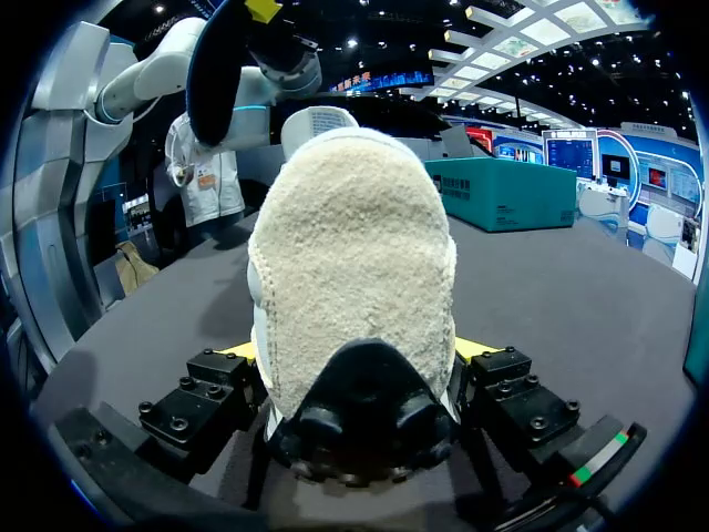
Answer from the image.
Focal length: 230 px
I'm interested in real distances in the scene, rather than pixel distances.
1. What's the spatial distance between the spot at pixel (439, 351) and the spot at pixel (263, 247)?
62 mm
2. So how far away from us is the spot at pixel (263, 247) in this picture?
65 mm
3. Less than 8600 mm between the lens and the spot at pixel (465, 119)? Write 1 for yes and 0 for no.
1
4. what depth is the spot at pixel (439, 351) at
66 mm
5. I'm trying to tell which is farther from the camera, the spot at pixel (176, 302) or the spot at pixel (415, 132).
the spot at pixel (415, 132)
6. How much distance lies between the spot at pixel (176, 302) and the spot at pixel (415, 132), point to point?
2781 mm
